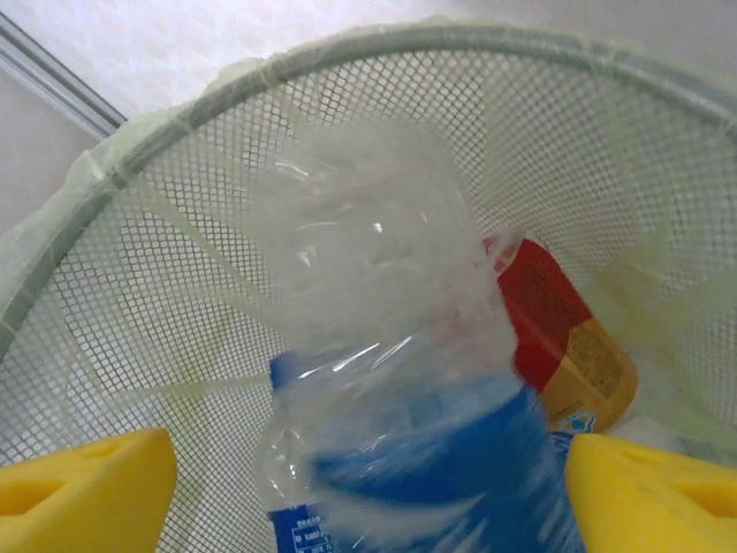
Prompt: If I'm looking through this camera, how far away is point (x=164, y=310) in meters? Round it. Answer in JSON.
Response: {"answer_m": 0.20}

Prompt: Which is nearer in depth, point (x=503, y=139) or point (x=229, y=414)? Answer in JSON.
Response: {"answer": "point (x=503, y=139)"}

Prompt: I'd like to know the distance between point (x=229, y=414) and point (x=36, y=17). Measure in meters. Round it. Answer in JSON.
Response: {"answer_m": 0.52}

